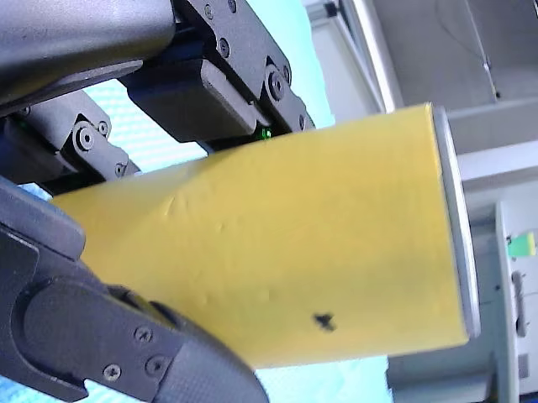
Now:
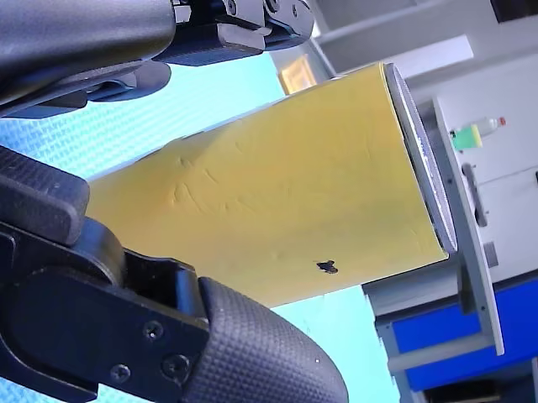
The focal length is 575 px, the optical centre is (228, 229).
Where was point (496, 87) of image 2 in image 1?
out of view
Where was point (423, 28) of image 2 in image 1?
[498, 128]
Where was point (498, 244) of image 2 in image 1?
[532, 356]
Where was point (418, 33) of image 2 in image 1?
[492, 132]
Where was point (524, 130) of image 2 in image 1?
out of view
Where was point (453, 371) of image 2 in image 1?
out of view
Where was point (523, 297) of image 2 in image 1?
out of view
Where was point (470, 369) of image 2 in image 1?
out of view
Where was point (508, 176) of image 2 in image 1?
out of view
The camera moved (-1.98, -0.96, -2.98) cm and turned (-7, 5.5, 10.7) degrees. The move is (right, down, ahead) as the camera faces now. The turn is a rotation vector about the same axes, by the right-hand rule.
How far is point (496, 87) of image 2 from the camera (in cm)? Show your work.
Same point in image 1: out of view, so can't triangulate
Estimated depth ≈ 213.2 cm
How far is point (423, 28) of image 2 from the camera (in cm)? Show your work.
Same point in image 1: (498, 128)
Lens distortion: too large to triangulate
Estimated depth ≈ 214.5 cm
